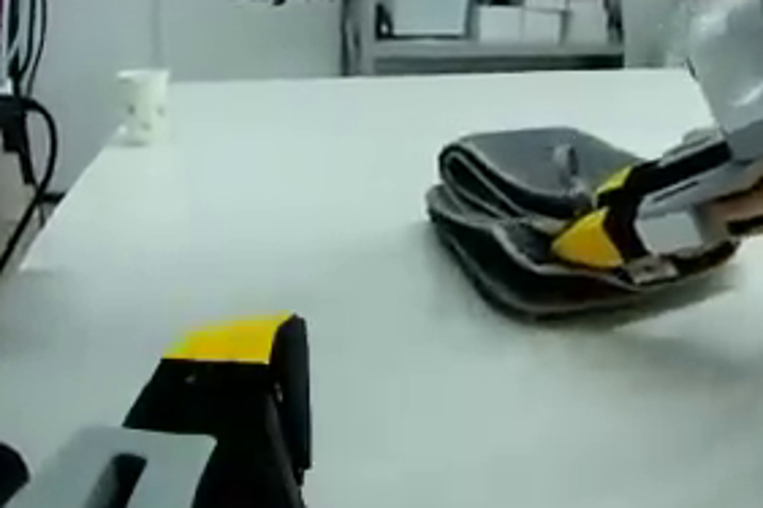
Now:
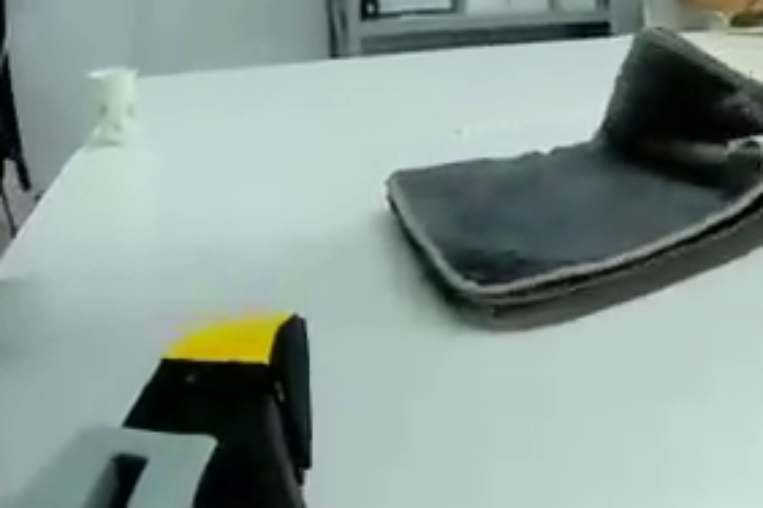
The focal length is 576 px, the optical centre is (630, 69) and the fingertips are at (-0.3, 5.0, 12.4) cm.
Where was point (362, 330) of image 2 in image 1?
[371, 333]
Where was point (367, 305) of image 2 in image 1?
[382, 310]
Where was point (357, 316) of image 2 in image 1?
[367, 320]
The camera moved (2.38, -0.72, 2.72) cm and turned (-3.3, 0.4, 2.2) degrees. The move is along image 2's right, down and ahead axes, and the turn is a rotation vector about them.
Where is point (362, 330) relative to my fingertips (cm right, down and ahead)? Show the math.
Match in image 1: (371, 333)
Lens distortion: too large to triangulate
Depth ≈ 26.6 cm
Right of the camera ≈ -14.6 cm
Down from the camera ≈ 14.2 cm
From the fingertips = (right, down, depth) - fingertips = (-14.6, 14.2, 26.6) - (-0.3, 5.0, 12.4) = (-14.3, 9.2, 14.2) cm
Is that point where the fingertips would close? no
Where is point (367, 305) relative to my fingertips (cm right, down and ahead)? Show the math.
Match in image 1: (382, 310)
Lens distortion: too large to triangulate
Depth ≈ 29.0 cm
Right of the camera ≈ -15.3 cm
Down from the camera ≈ 13.7 cm
From the fingertips = (right, down, depth) - fingertips = (-15.3, 13.7, 29.0) - (-0.3, 5.0, 12.4) = (-15.0, 8.7, 16.6) cm
Is that point where the fingertips would close? no
